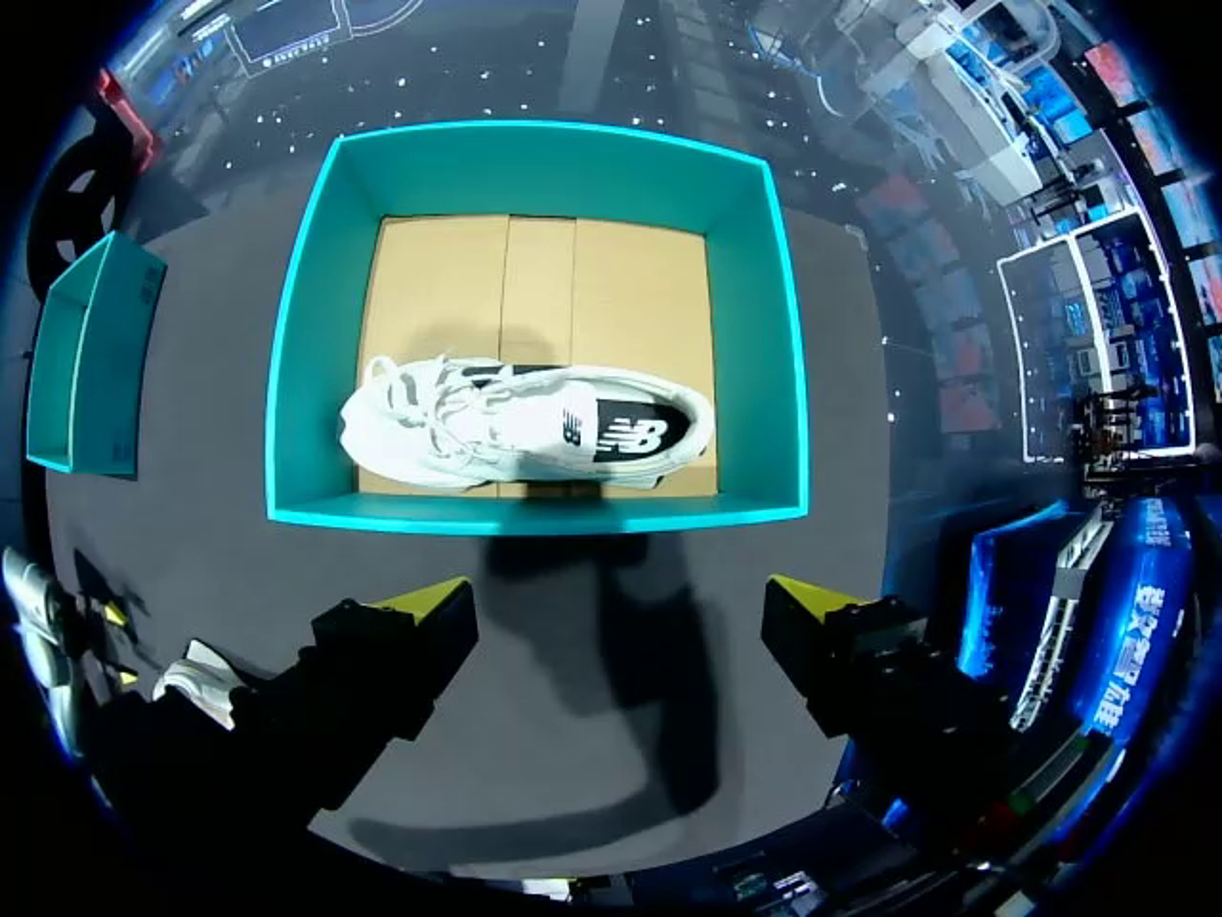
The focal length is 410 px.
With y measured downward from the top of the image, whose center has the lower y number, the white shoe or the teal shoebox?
The teal shoebox
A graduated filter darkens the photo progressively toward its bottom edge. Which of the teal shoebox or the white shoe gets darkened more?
The white shoe
